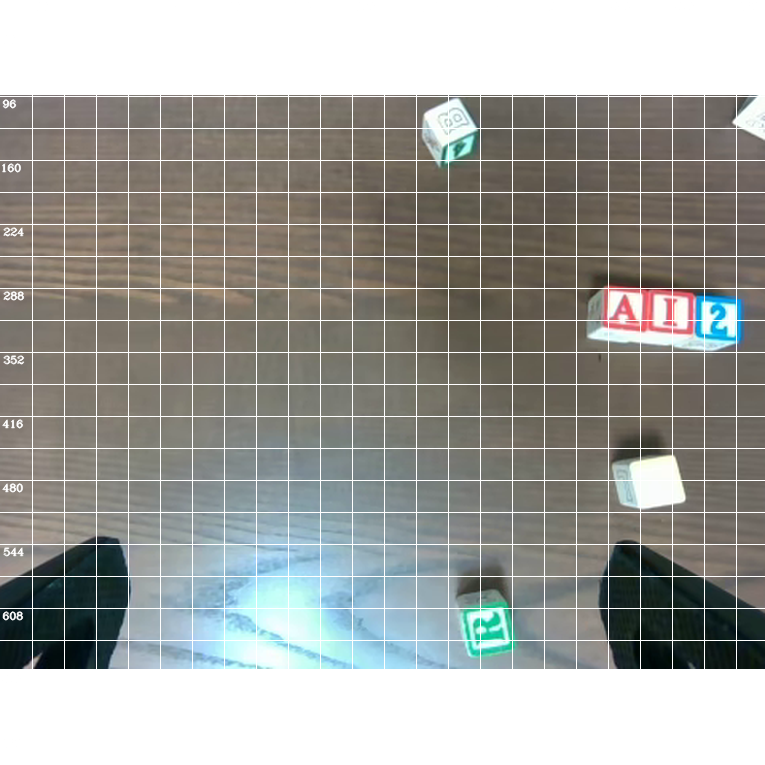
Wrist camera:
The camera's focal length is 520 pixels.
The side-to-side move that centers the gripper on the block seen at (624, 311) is 17.7 cm to the right.
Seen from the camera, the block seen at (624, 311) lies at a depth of 34.4 cm.
